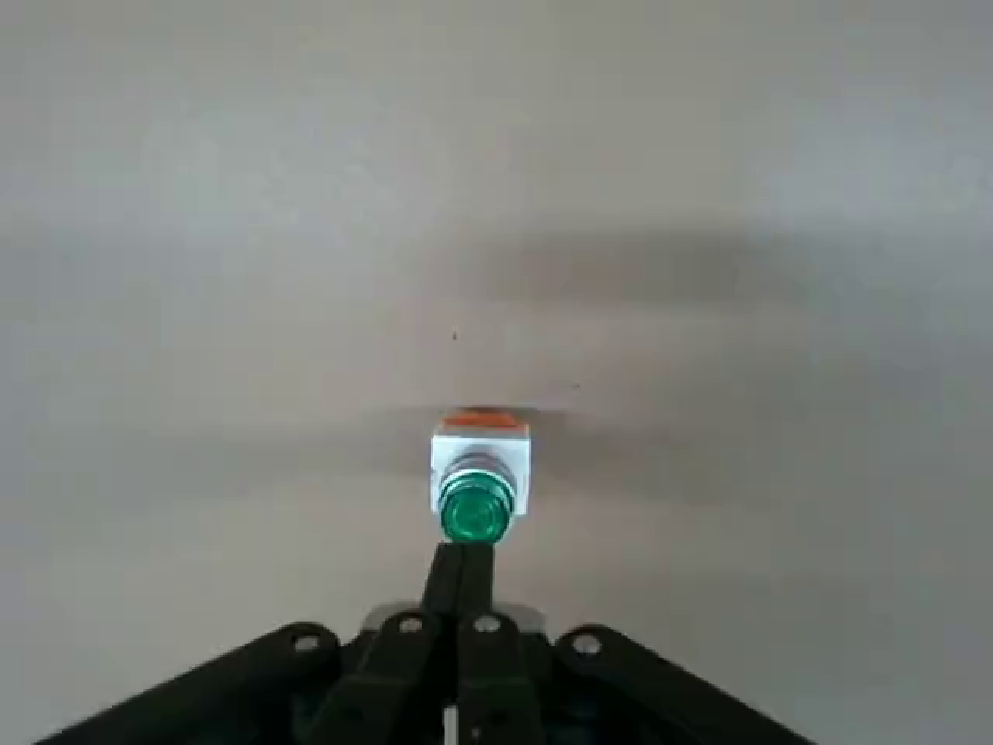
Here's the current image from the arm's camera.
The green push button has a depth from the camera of twenty centimetres.
